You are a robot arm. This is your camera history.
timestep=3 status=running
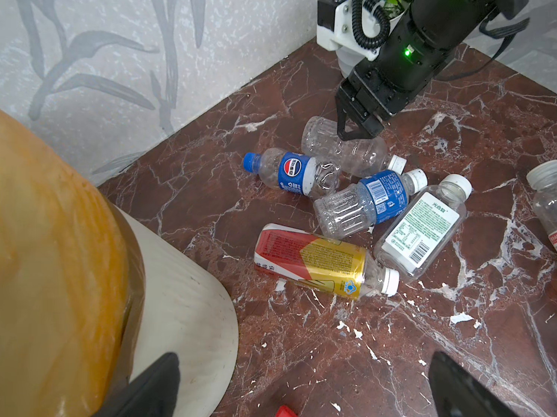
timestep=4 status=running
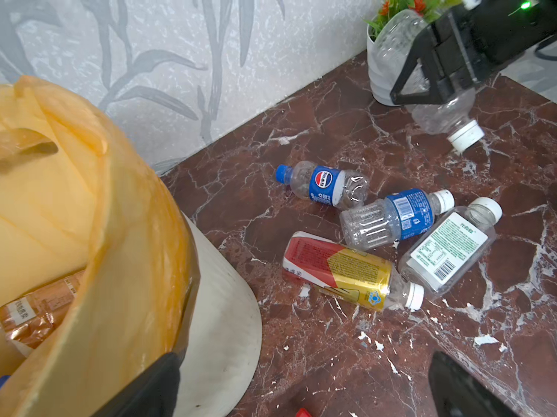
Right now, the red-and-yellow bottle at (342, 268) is 234 mm from the gripper tips.
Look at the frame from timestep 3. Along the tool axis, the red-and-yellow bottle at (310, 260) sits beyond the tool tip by 198 mm.
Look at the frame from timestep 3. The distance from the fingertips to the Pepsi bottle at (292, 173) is 308 mm.
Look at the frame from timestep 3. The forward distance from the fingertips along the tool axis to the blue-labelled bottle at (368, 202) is 253 mm.
